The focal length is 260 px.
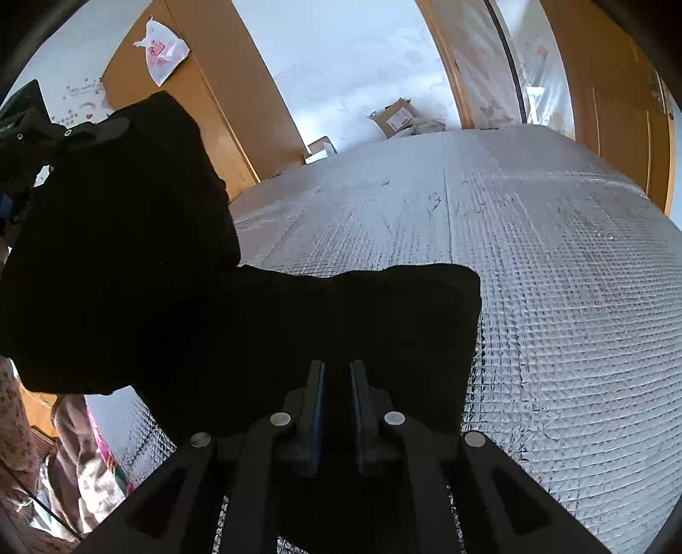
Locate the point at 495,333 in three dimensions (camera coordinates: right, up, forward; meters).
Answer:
(0.079, -0.018, 0.116)

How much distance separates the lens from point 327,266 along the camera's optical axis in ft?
0.72

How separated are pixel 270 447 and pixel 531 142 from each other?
0.51 m

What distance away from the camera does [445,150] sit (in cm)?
35.4

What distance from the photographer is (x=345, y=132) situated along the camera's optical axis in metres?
1.30

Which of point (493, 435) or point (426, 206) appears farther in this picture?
point (426, 206)

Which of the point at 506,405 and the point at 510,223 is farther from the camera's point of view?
the point at 510,223

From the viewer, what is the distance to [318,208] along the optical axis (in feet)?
1.10

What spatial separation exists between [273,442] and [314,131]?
5.462ft

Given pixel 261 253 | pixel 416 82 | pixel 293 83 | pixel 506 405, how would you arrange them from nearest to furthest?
pixel 506 405 → pixel 261 253 → pixel 416 82 → pixel 293 83

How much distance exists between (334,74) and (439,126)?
65.0 cm

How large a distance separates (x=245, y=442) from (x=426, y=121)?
4.412ft

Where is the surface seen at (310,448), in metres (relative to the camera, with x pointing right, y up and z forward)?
(-0.008, -0.042, 0.065)

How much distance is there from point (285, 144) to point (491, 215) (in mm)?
1407

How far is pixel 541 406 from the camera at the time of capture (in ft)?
0.26

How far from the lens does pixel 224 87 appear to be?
832mm

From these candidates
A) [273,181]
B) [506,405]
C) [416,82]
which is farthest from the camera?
[416,82]

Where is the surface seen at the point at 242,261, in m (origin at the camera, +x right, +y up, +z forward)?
(-0.118, 0.044, 0.301)

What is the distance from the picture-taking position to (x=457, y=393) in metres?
0.10

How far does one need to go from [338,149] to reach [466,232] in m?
1.48

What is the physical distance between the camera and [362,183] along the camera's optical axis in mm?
350

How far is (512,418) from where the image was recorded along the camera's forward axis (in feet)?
0.27

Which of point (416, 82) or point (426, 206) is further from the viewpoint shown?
point (416, 82)
